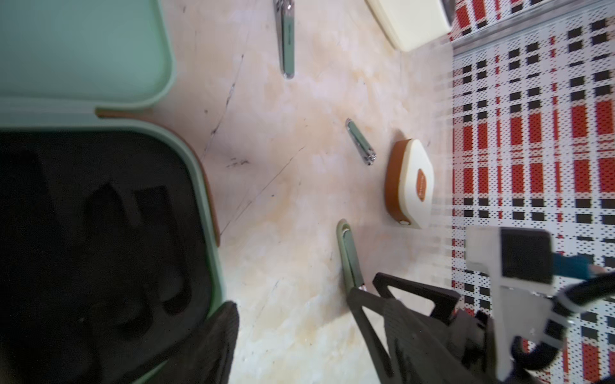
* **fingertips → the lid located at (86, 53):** 138 mm
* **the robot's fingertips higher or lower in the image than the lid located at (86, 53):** lower
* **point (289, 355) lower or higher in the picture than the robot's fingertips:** lower
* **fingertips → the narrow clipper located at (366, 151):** 184 mm
